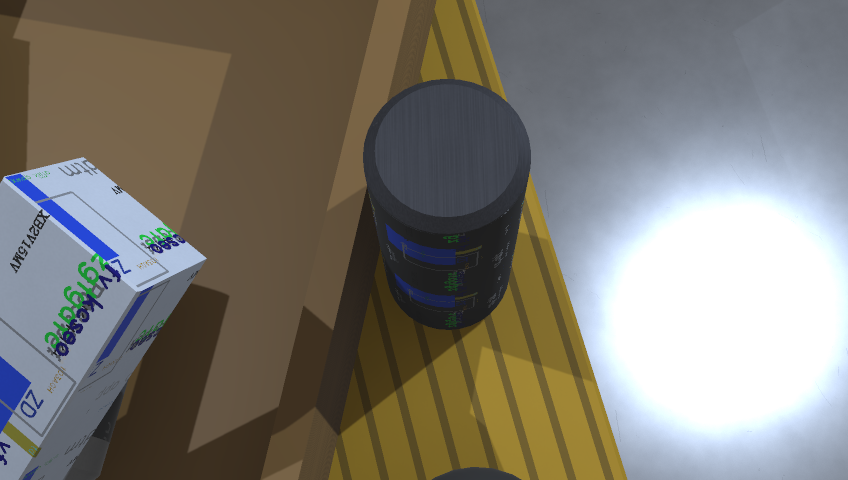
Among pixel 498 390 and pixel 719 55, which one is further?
pixel 719 55

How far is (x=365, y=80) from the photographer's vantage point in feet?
1.283

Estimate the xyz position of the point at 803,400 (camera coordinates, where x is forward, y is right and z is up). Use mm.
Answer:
(1139, 424, -179)

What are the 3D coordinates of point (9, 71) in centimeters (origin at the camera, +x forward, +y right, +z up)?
(47.8, -19.4, 7.9)

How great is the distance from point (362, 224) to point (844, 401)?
36.21 inches

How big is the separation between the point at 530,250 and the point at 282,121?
0.418 feet

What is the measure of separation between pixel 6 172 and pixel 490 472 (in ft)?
0.849

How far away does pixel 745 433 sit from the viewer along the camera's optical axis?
3.704ft

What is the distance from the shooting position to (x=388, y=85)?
0.390 metres

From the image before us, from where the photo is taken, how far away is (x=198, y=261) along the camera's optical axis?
11.98 inches

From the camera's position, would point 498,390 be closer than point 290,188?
Yes

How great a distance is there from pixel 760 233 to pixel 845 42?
28.5 cm

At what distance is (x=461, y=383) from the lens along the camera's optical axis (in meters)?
0.429

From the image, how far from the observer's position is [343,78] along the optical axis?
0.472 metres

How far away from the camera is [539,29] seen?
1296mm

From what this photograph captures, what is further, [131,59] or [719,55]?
[719,55]

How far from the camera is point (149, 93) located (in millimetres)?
472

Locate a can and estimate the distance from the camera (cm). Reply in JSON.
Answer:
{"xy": [447, 198], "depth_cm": 31.2}
